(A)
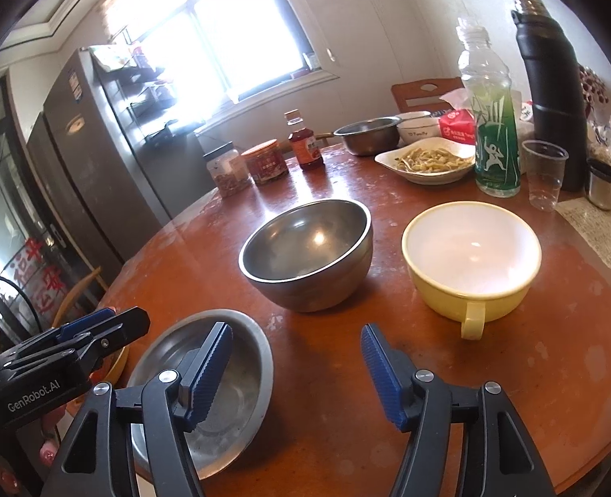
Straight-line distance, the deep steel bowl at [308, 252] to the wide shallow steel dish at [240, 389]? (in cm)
14.0 centimetres

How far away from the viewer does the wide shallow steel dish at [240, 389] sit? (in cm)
17.1 centimetres

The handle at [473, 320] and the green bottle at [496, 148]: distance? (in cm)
23.0 centimetres

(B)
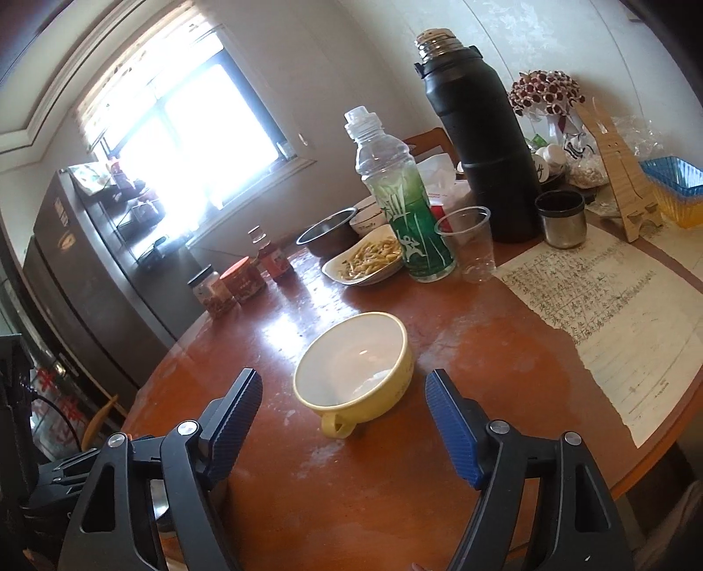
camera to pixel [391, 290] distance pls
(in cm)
37.6 centimetres

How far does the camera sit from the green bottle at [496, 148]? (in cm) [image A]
21.2 centimetres

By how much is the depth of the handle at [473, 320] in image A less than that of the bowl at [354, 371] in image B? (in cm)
15.6 centimetres

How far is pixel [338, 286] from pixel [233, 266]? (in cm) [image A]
20.4 centimetres

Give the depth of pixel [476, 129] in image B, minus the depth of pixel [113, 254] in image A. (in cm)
-87.2 centimetres

